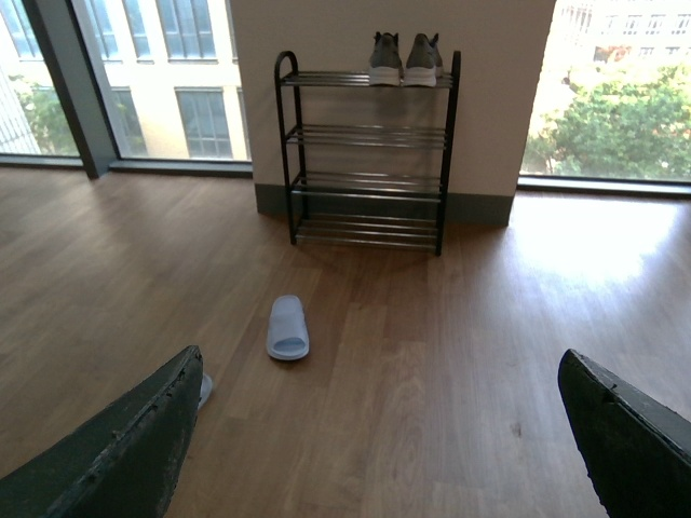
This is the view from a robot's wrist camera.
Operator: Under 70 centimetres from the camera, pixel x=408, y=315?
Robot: No
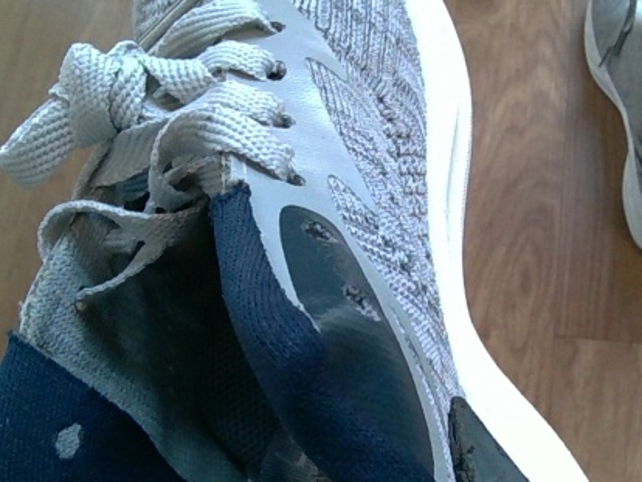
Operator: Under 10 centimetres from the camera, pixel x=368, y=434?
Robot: Yes
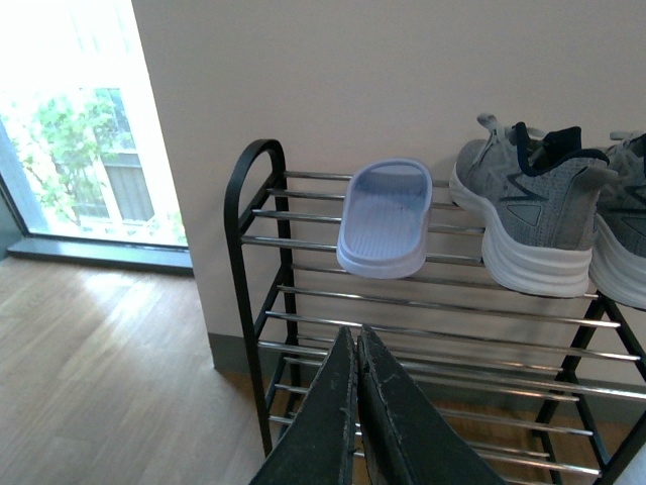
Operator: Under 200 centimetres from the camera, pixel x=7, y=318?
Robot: Yes
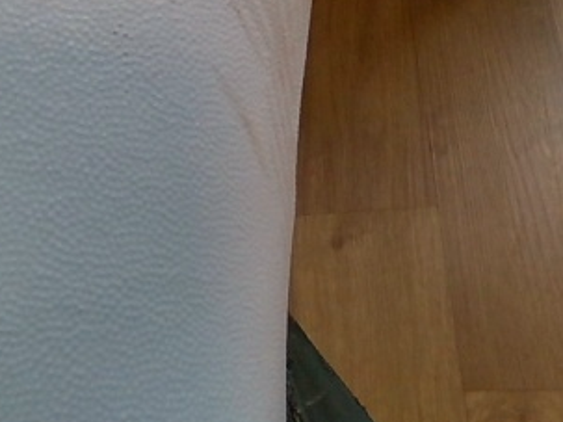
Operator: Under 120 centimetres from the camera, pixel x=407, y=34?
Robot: Yes
